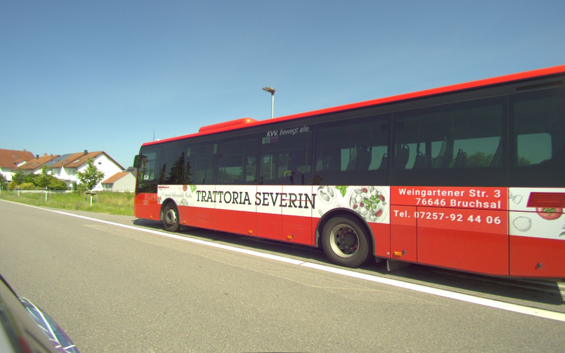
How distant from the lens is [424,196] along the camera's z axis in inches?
174

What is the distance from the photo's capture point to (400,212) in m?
4.64

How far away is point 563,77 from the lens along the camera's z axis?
3.59 metres

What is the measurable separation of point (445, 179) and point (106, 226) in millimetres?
10493

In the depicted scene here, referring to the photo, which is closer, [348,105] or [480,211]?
[480,211]

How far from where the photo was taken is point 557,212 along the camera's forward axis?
3489 mm

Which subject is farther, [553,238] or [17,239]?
[17,239]

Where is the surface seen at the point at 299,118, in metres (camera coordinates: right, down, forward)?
(0.45, -1.16, 6.11)

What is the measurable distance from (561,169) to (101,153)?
87.7m

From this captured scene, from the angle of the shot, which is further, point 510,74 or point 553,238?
point 510,74

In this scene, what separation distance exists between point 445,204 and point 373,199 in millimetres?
1080

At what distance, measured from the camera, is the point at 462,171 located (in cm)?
413

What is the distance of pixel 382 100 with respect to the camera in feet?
16.6

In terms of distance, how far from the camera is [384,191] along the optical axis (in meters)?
4.80

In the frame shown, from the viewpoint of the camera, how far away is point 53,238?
8.06m

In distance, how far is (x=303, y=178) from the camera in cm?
589

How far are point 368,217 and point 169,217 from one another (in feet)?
21.1

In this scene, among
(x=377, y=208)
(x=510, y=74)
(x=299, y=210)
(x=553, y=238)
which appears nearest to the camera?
(x=553, y=238)

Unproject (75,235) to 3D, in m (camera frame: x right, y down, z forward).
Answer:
(-5.78, 1.67, 8.38)

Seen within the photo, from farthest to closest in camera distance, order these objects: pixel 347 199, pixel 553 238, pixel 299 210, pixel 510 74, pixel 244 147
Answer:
pixel 244 147
pixel 299 210
pixel 347 199
pixel 510 74
pixel 553 238

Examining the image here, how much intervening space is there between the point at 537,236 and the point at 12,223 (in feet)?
50.1

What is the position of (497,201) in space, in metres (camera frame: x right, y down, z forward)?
(2.89, 0.34, 3.87)

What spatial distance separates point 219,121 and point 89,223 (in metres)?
7.21
